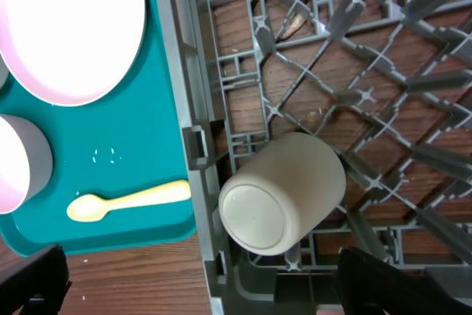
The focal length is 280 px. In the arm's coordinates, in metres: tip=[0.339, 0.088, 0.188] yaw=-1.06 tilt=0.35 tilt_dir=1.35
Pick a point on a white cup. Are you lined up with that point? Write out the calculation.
White cup: pixel (284, 191)
Going straight down, the gripper lands at: (238, 186)
Offset right in the image ≈ 0.027 m
Offset up in the image ≈ 0.001 m
Image right, in the arm's axes = (cos(yaw), sin(yaw)) = (cos(-1.06), sin(-1.06)) = (0.489, -0.872)
Image up, in the arm's axes = (-sin(yaw), cos(yaw)) = (0.872, 0.489)
Move = offset right × image right + offset up × image up = 0.027 × (0.489, -0.872) + 0.001 × (0.872, 0.489) = (0.014, -0.023) m
Target = tip + move = (0.339, 0.088) + (0.014, -0.023) = (0.353, 0.065) m
Distance to move = √(0.014² + (-0.023)²) = 0.027 m
Lined up (within 0.02 m)? 0.027 ≥ 0.02, so no
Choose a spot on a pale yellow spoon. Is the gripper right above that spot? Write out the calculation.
Pale yellow spoon: pixel (90, 206)
Going straight down, the gripper lands at: (238, 186)
Offset right in the image ≈ -0.186 m
Offset up in the image ≈ -0.070 m
Image right, in the arm's axes = (cos(yaw), sin(yaw)) = (cos(-1.06), sin(-1.06)) = (0.489, -0.872)
Image up, in the arm's axes = (-sin(yaw), cos(yaw)) = (0.872, 0.489)
Move = offset right × image right + offset up × image up = -0.186 × (0.489, -0.872) + (-0.070) × (0.872, 0.489) = (-0.152, 0.128) m
Target = tip + move = (0.339, 0.088) + (-0.152, 0.128) = (0.187, 0.216) m
Distance to move = √((-0.152)² + 0.128²) = 0.199 m
Lined up (within 0.02 m)? 0.199 ≥ 0.02, so no
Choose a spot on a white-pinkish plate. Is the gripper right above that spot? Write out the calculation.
White-pinkish plate: pixel (68, 40)
Going straight down, the gripper lands at: (238, 186)
Offset right in the image ≈ -0.206 m
Offset up in the image ≈ 0.115 m
Image right, in the arm's axes = (cos(yaw), sin(yaw)) = (cos(-1.06), sin(-1.06)) = (0.489, -0.872)
Image up, in the arm's axes = (-sin(yaw), cos(yaw)) = (0.872, 0.489)
Move = offset right × image right + offset up × image up = -0.206 × (0.489, -0.872) + 0.115 × (0.872, 0.489) = (0.000, 0.236) m
Target = tip + move = (0.339, 0.088) + (0.000, 0.236) = (0.339, 0.324) m
Distance to move = √(0.000² + 0.236²) = 0.236 m
Lined up (within 0.02 m)? 0.236 ≥ 0.02, so no
